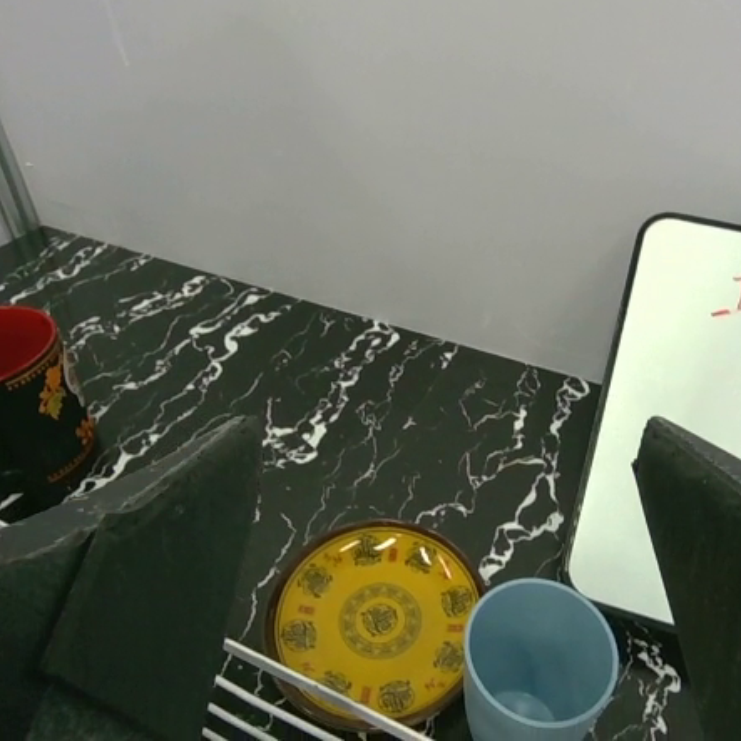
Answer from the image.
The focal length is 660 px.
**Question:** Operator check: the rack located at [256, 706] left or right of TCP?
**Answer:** Left.

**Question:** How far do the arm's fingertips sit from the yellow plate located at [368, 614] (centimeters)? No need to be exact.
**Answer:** About 34 centimetres.

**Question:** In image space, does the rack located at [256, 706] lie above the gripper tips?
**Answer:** No.

